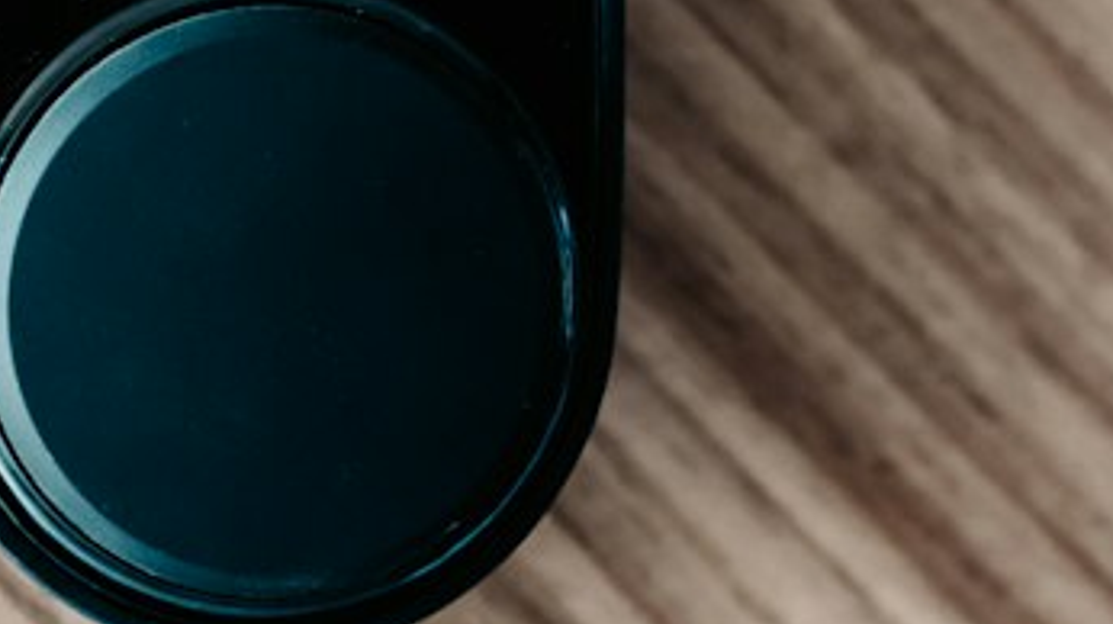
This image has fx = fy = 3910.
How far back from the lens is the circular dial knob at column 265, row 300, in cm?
About 21.3 centimeters.
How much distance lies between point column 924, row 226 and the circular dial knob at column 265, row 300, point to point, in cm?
About 4.4 centimeters.
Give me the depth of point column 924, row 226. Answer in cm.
Close to 23.2 centimeters.
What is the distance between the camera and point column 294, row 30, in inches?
Point column 294, row 30 sits about 8.4 inches away.
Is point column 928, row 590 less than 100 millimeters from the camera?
nope
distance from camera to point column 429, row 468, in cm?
About 21.3 centimeters from the camera.
